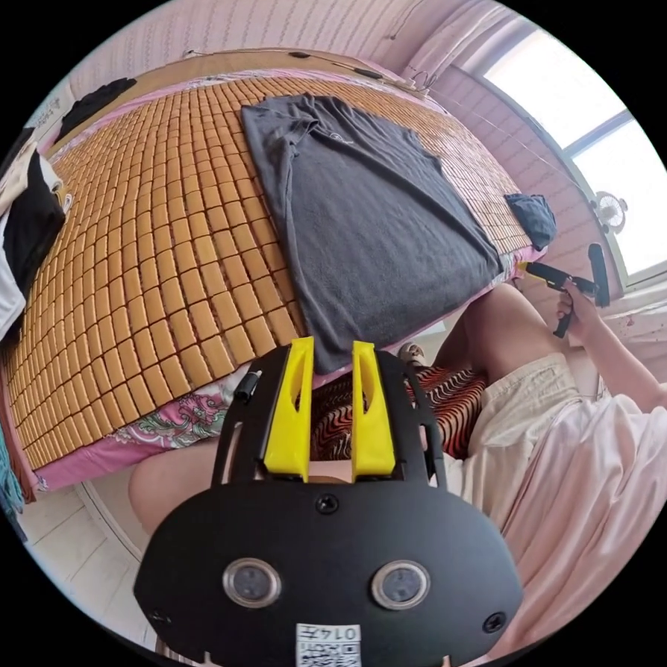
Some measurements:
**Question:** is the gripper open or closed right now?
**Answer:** the gripper is open.

**Question:** depth from camera for the bamboo mat near x=161, y=235
A rough figure will do.
**Answer:** 0.19 m.

**Question:** The gray t-shirt near x=362, y=220 or the spot at x=348, y=344, farther from camera?
**Answer:** The gray t-shirt near x=362, y=220.

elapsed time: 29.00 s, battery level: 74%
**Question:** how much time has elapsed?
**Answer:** 29.00 s

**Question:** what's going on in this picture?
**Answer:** a gripper with yellow fingers is held in front of a bed where a dark shirt is spread out on a tiled mat, with a person sitting beside it holding another tool.

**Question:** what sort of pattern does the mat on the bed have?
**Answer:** a grid of small rectangular tiles

